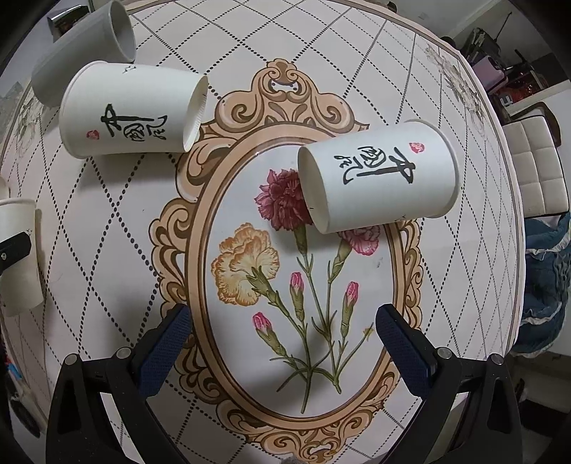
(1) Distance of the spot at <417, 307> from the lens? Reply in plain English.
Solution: The camera is separated from the spot at <417, 307> by 16.9 centimetres.
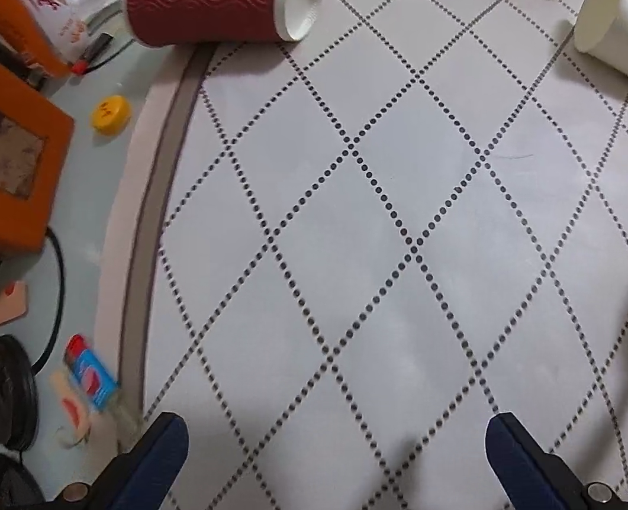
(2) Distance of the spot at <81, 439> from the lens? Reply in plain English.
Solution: The camera is separated from the spot at <81, 439> by 17.7 centimetres.
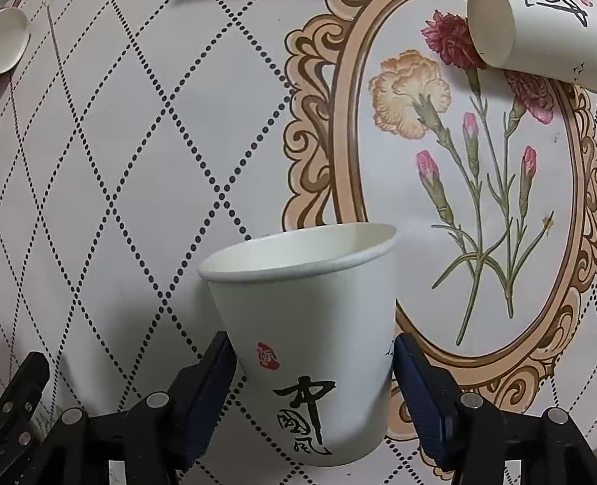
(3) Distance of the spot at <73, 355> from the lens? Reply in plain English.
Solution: The camera is separated from the spot at <73, 355> by 16.0 centimetres.
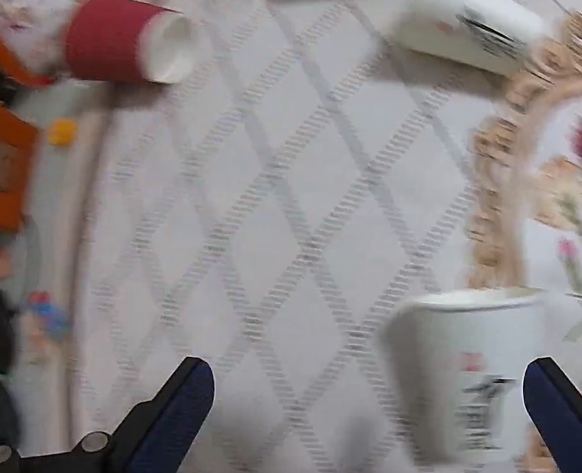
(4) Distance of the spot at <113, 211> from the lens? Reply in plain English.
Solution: The camera is separated from the spot at <113, 211> by 31.6 centimetres.
